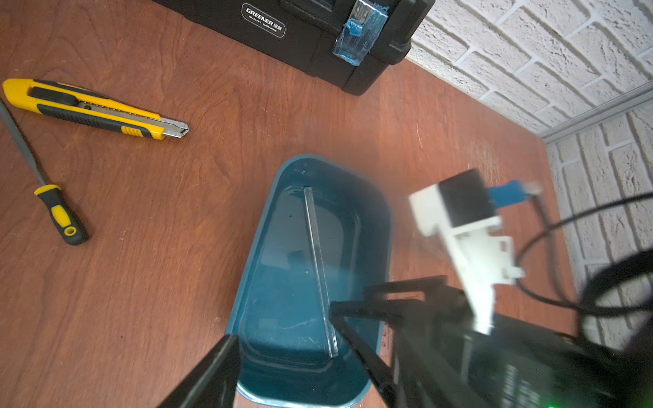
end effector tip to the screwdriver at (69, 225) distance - 27.5 cm
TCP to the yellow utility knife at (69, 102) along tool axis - 19.7 cm
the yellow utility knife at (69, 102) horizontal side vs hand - left
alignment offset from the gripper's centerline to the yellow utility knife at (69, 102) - left: 26.5 cm; up: 7.2 cm
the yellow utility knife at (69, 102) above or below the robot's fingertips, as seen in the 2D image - above
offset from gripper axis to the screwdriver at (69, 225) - left: 24.3 cm; down: 2.6 cm
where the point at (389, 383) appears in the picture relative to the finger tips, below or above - below
